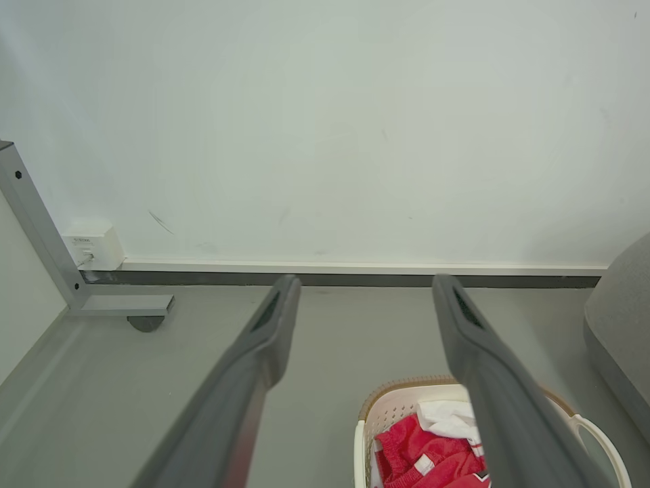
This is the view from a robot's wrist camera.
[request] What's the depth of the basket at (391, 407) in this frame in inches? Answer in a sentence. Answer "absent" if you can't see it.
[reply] It's roughly 17.8 inches from the lens.
